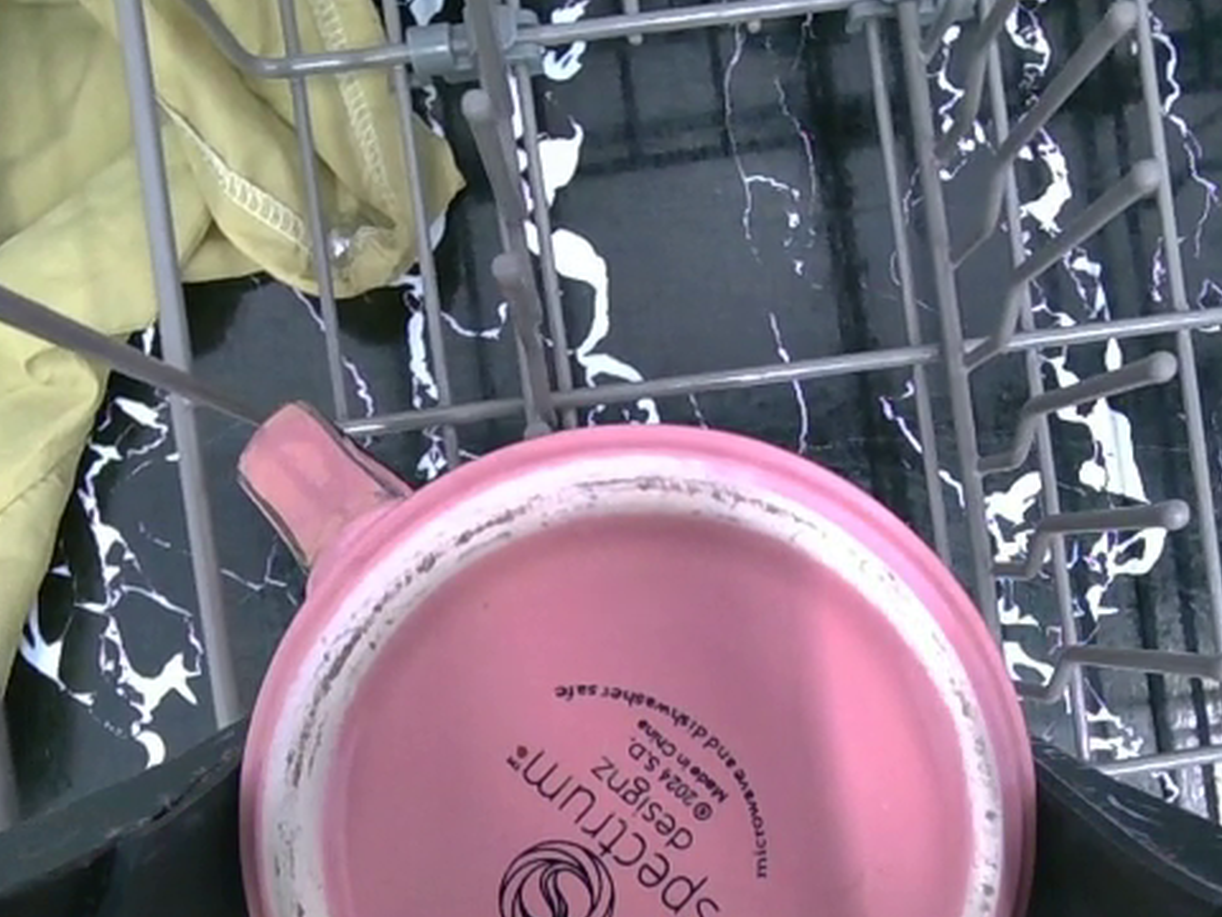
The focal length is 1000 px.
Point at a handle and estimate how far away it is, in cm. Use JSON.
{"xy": [311, 482], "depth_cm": 14.2}
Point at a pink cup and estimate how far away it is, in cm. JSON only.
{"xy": [640, 788], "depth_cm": 10.4}
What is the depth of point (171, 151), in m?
0.256
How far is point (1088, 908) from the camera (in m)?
0.101
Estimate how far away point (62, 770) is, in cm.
27.9
